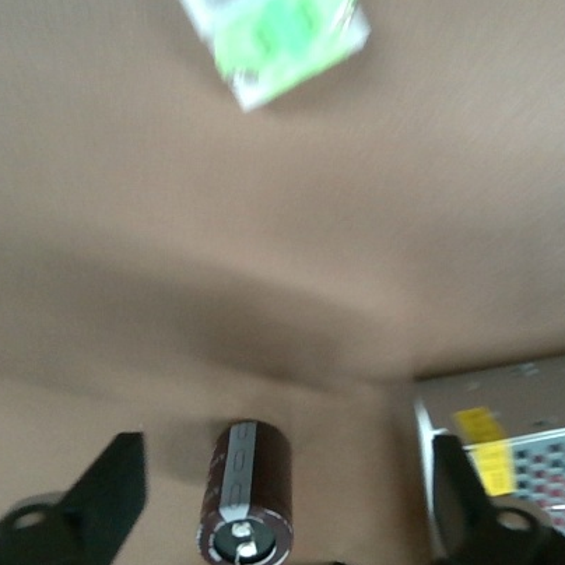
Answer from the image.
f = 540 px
- Sideways move to line up with the capacitor @ [244, 539], please. Use millimeters.
- left 14 millimeters
